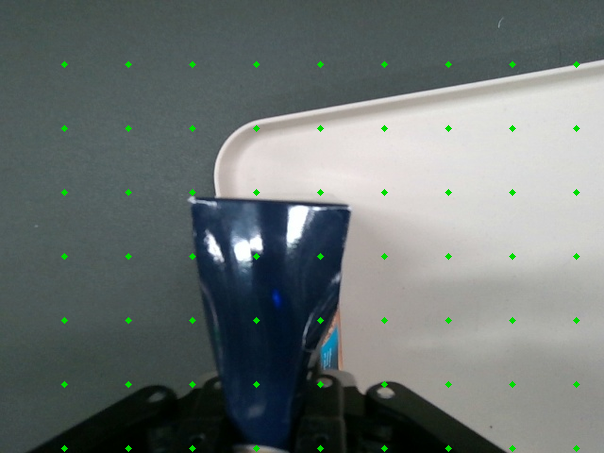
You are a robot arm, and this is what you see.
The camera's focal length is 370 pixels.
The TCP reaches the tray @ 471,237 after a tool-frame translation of 3.9 inches right, 1.7 inches up and 1.3 inches forward.
